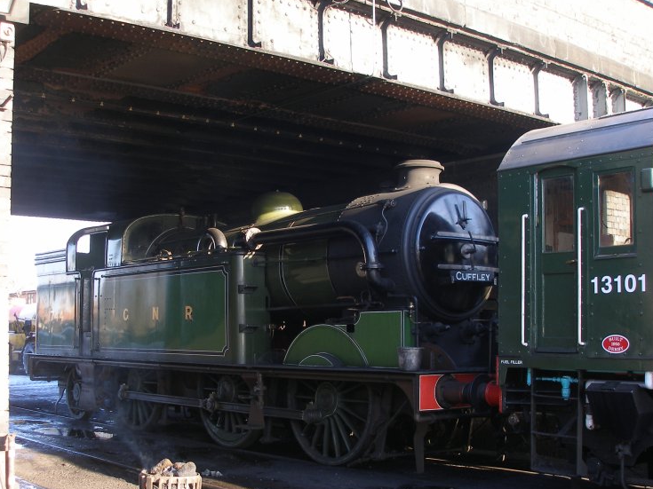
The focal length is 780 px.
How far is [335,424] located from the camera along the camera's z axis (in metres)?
8.89

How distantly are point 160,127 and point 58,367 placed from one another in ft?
16.8

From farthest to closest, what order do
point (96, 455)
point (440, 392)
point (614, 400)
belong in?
point (96, 455), point (440, 392), point (614, 400)

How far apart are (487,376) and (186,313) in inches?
181

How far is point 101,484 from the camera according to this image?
8.16 metres

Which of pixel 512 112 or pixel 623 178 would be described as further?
pixel 512 112

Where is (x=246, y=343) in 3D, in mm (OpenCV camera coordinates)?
(-1026, 1277, 10047)

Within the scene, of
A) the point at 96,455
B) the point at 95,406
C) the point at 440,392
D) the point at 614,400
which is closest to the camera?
the point at 614,400

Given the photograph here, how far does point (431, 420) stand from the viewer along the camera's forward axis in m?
7.84

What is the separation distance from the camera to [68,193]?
1899 centimetres

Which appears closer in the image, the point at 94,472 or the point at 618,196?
the point at 618,196

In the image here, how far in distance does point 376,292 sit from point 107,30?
403cm

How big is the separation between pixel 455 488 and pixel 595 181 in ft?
10.9

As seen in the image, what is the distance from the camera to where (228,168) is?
52.4ft

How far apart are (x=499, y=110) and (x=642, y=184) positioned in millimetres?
5364

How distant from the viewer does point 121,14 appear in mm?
8183

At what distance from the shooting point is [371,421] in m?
8.41

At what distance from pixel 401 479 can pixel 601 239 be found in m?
3.44

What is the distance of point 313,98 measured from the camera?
11.1m

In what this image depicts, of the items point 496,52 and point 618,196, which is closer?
point 618,196

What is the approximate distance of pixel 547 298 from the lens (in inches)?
268

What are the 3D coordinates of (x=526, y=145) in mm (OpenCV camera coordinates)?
(1841, -908, 7191)

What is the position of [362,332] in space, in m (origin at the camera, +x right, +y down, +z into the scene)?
(0.40, 0.97, 8.66)
